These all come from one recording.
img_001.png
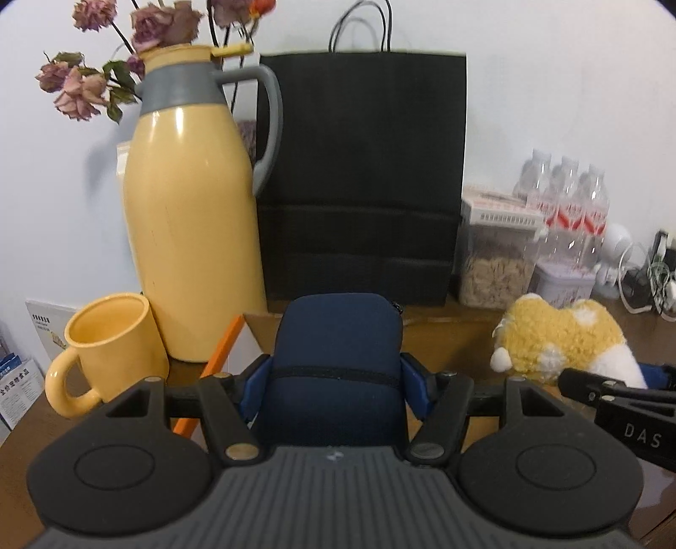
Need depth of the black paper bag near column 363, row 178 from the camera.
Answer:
14.3 inches
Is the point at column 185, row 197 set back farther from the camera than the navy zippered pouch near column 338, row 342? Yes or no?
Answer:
yes
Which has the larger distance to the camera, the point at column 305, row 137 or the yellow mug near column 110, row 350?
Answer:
the point at column 305, row 137
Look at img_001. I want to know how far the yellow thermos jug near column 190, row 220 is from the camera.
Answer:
9.8 inches
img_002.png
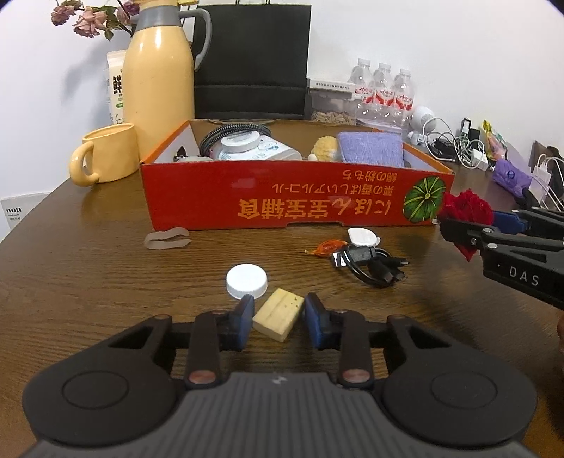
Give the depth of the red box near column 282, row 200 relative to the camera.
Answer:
9.4 inches
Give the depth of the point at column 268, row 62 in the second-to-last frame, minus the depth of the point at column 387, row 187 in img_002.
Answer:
2.9 inches
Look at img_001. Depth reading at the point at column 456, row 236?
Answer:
14.7 inches
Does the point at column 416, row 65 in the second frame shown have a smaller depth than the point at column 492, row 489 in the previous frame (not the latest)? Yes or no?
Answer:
no
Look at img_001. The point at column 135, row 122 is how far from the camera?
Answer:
17.5 inches
